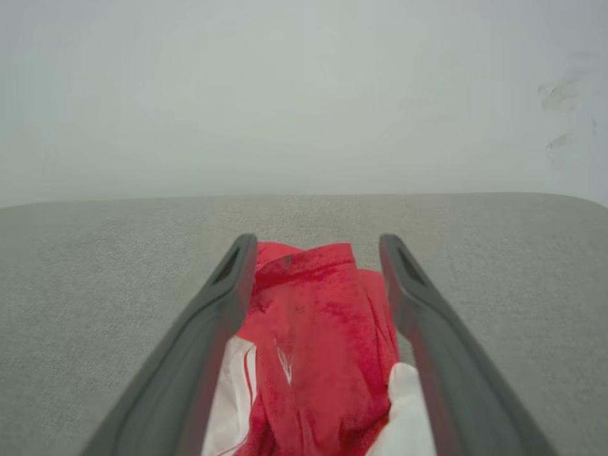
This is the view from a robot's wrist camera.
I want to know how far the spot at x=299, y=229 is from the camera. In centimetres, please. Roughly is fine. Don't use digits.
Thirty-eight centimetres.
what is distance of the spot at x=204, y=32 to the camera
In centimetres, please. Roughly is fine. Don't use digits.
Fifty-two centimetres.
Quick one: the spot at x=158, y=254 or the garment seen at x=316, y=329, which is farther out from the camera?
The spot at x=158, y=254.
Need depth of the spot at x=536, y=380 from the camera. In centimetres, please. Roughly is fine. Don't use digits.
Twenty-one centimetres.
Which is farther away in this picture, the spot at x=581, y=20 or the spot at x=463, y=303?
The spot at x=581, y=20.
